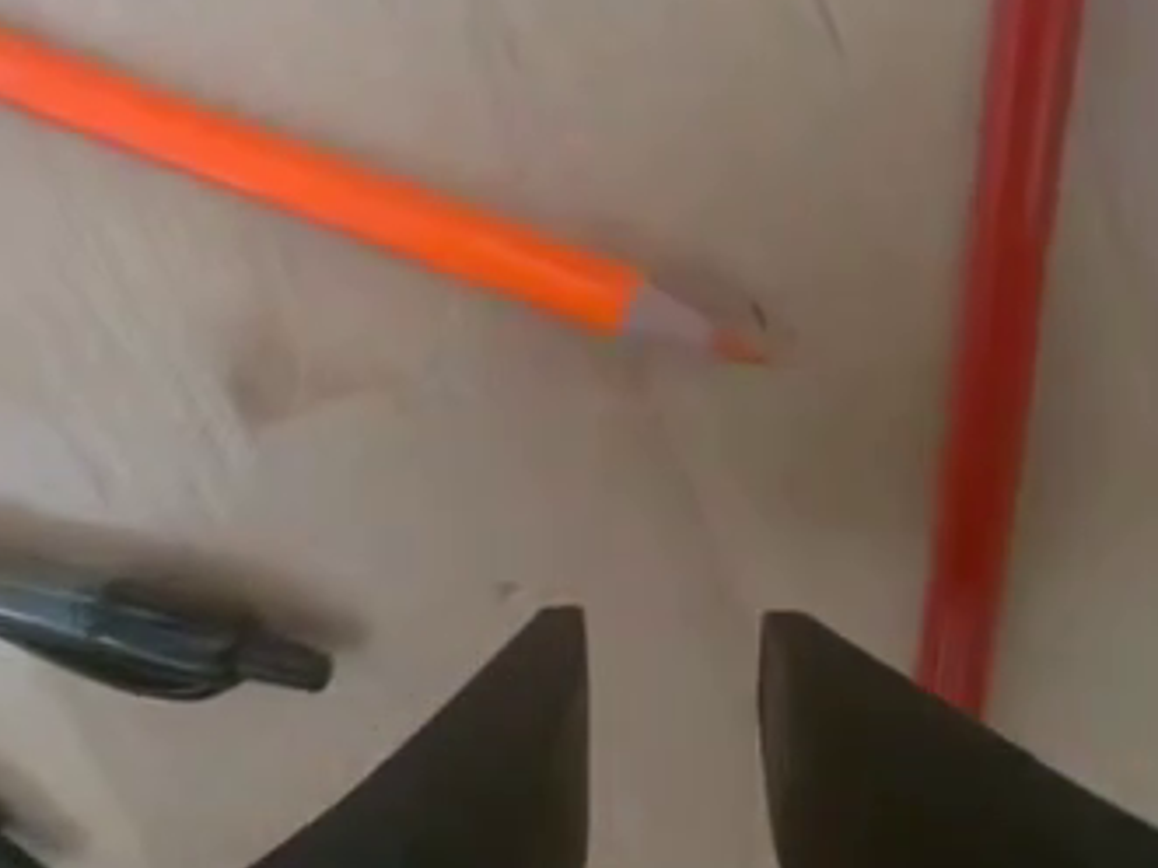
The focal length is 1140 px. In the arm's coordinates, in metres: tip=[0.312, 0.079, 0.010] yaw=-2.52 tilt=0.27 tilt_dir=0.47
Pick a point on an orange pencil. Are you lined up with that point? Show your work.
Orange pencil: pixel (592, 288)
Where the gripper would land: (720, 594)
Offset right in the picture ≈ -0.014 m
Offset up in the picture ≈ 0.034 m
Picture right, in the arm's axes = (cos(yaw), sin(yaw)) = (cos(-2.52), sin(-2.52)) = (-0.813, -0.582)
Picture up, in the arm's axes = (-sin(yaw), cos(yaw)) = (0.582, -0.813)
Move = offset right · picture right + offset up · picture up = -0.014 · (-0.813, -0.582) + 0.034 · (0.582, -0.813) = (0.031, -0.019) m
Goal = tip + move = (0.312, 0.079) + (0.031, -0.019) = (0.343, 0.060) m
Length of the move = √(0.031² + (-0.019)²) = 0.036 m
Lined up (within 0.02 m)? 0.036 ≥ 0.02, so no
